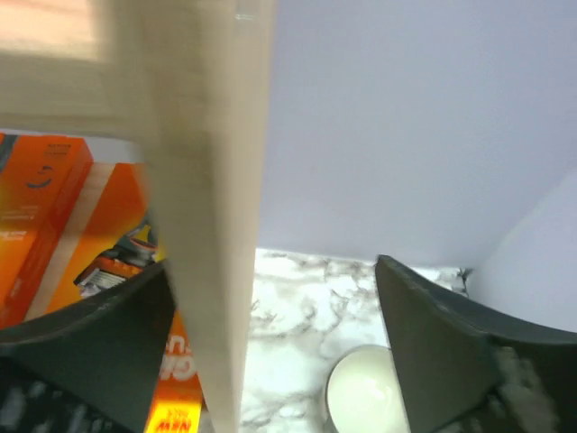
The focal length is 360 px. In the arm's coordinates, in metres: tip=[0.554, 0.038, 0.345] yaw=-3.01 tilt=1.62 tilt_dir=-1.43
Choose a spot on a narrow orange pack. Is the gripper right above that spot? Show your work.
Narrow orange pack: pixel (45, 169)
Spot straight below the gripper: (262, 349)
Gap right in the image ≈ -0.179 m
Gap up in the image ≈ 0.131 m
Image right, in the arm's axes = (cos(yaw), sin(yaw)) = (cos(-3.01), sin(-3.01)) = (-0.991, -0.131)
Image up, in the arm's axes = (-sin(yaw), cos(yaw)) = (0.131, -0.991)
Move = gap right * image right + gap up * image up = -0.179 * (-0.991, -0.131) + 0.131 * (0.131, -0.991) = (0.195, -0.106) m
Goal = tip + move = (0.554, 0.038) + (0.195, -0.106) = (0.749, -0.068) m
Distance to move = sqrt(0.195^2 + (-0.106)^2) = 0.222 m
Lined up (within 0.02 m)? 0.222 >= 0.02, so no
